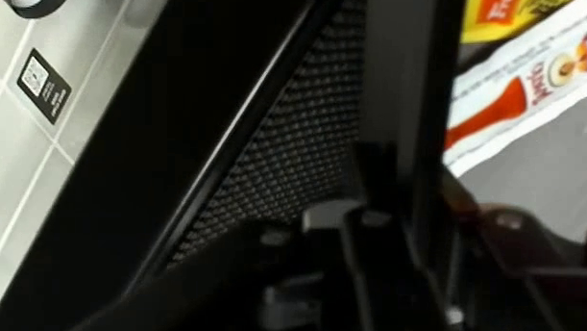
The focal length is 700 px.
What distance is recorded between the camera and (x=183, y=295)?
0.106 m

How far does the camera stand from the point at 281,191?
302 millimetres

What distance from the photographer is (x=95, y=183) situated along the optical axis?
0.262 metres

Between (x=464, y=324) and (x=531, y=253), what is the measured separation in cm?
2.2

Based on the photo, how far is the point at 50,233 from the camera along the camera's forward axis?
0.906ft

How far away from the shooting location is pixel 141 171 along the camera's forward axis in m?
0.251

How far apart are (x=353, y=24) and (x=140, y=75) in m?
0.077

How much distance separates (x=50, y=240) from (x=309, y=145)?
0.110 m

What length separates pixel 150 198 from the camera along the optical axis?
0.252 m

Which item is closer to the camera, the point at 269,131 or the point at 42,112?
the point at 269,131

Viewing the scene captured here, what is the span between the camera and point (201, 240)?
0.882 ft

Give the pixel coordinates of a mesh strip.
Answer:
(279, 108)

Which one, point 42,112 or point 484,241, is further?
point 42,112

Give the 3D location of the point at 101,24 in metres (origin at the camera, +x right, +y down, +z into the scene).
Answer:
(-0.194, -0.142, 0.696)

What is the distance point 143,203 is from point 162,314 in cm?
15.6

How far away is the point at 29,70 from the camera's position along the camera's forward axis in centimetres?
74.9

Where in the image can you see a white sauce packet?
(557, 64)

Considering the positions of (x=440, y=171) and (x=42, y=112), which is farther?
(x=42, y=112)

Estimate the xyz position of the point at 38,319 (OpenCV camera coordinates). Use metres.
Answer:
(-0.103, 0.062, 0.285)
